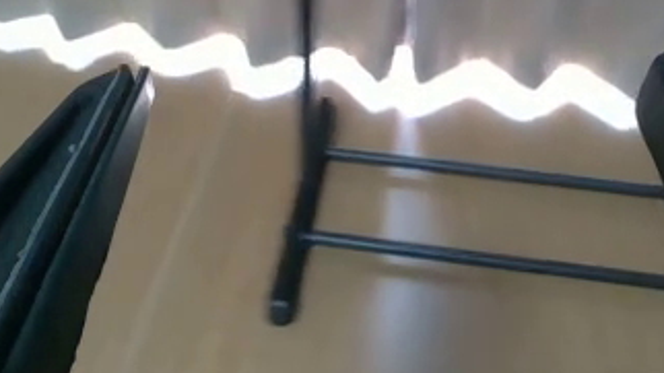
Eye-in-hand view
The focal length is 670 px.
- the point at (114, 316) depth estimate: 34.4 in
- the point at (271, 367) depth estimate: 32.3 in
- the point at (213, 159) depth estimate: 41.5 in
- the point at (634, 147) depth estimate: 42.6 in
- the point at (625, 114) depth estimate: 43.9 in
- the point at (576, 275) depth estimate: 35.7 in
